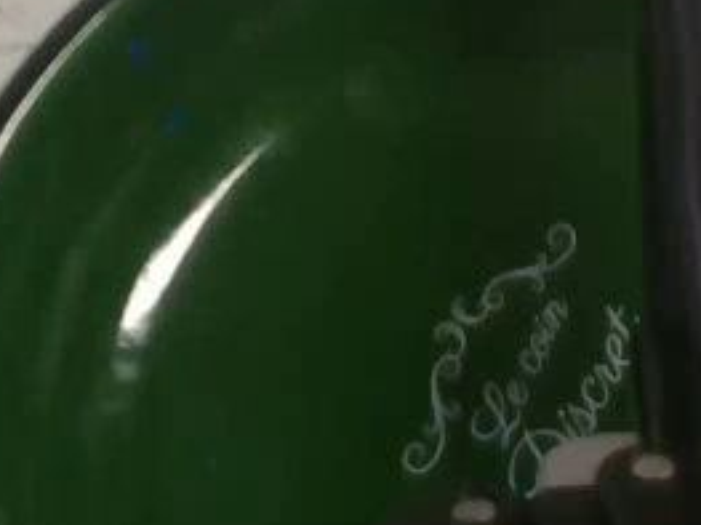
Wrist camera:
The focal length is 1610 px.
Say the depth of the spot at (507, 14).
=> Roughly 0.309 metres from the viewpoint.
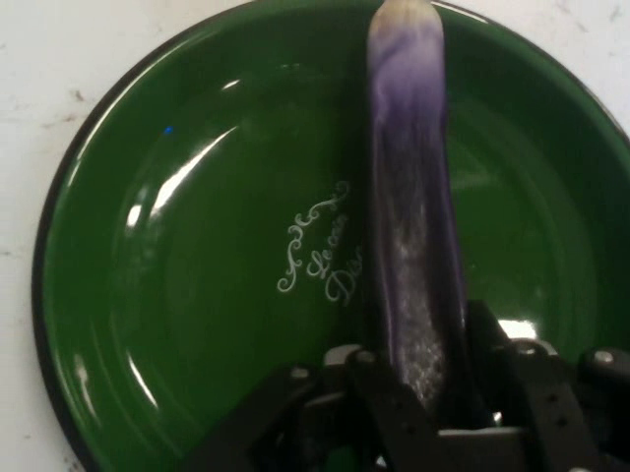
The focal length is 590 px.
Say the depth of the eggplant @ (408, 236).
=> Roughly 0.185 metres from the viewpoint.
